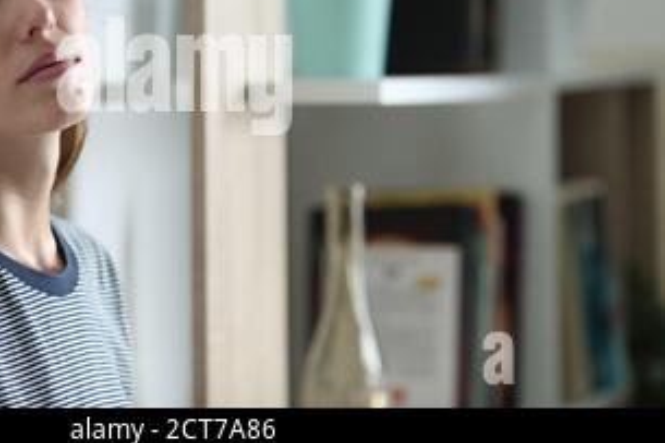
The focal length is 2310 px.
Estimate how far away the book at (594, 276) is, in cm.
330.3
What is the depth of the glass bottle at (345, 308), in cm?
260.7
